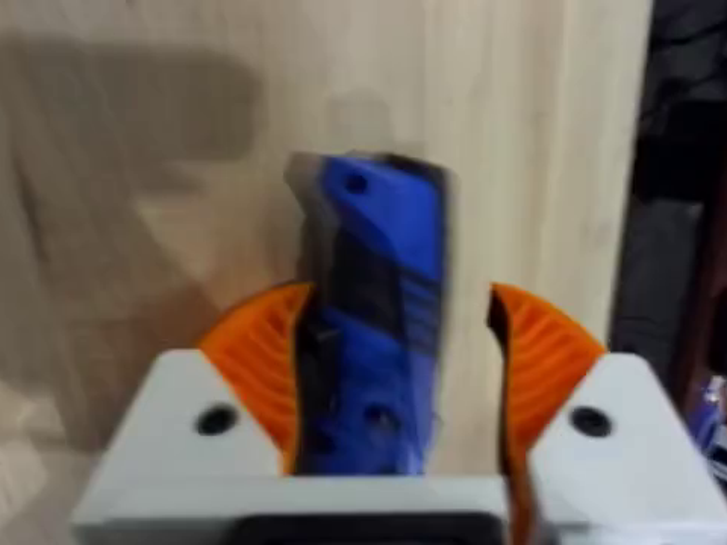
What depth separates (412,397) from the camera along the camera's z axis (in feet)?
0.602

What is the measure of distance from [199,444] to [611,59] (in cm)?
28.4

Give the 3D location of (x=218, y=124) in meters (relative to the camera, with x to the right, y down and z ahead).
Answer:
(-0.043, -0.044, 0.166)

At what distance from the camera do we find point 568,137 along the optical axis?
28.6 centimetres

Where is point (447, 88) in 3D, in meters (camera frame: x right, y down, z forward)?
(0.034, -0.074, 0.220)

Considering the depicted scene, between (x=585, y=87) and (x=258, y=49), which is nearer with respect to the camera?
(x=258, y=49)

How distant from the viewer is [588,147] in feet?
0.992

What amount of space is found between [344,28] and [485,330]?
0.173 meters

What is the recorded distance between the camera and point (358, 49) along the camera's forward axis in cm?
18.8

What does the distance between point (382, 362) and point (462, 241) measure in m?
0.095

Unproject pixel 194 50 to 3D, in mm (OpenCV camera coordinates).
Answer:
(-47, -62, 155)

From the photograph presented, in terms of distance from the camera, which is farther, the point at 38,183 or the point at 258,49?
the point at 258,49

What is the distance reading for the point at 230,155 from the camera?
0.171 m

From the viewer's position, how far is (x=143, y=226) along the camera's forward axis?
0.162 meters

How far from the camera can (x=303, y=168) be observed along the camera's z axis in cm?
18.9

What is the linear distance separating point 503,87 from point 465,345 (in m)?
0.128

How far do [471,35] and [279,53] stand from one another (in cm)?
8.9

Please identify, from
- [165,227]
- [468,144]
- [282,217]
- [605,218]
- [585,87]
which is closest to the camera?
[165,227]

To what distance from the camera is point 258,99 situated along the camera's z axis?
17.1 cm

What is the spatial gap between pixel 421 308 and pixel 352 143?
6.5 centimetres

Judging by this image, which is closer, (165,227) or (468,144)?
(165,227)

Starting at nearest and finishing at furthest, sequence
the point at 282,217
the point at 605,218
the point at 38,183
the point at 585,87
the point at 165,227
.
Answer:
the point at 38,183 < the point at 165,227 < the point at 282,217 < the point at 585,87 < the point at 605,218

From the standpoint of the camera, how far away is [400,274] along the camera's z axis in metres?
0.177
